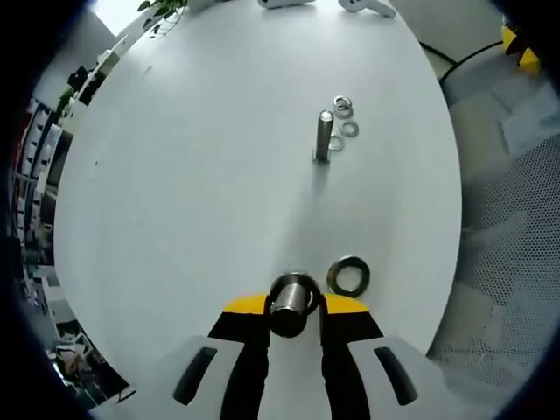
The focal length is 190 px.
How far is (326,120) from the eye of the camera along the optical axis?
0.096m

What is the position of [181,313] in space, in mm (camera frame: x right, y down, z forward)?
(-124, 112, 158)

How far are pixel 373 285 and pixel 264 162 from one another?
0.492 ft

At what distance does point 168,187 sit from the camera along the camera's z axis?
176mm

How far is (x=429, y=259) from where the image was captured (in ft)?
0.459

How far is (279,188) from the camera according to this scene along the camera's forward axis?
0.163 meters

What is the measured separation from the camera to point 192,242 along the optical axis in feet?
0.543

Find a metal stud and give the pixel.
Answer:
(292, 302)

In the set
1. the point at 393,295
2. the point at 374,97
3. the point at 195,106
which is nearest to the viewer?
the point at 393,295

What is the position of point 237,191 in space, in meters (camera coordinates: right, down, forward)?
(-0.051, -0.021, 0.167)

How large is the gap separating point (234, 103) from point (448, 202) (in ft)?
0.856

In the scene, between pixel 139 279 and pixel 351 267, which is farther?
pixel 139 279

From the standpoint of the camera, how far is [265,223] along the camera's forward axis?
160mm

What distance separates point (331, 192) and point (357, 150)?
4.9 centimetres

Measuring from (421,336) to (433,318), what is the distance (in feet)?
0.076

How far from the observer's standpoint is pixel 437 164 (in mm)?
149

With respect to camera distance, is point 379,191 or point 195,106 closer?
point 379,191

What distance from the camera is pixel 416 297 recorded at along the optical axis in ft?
0.449
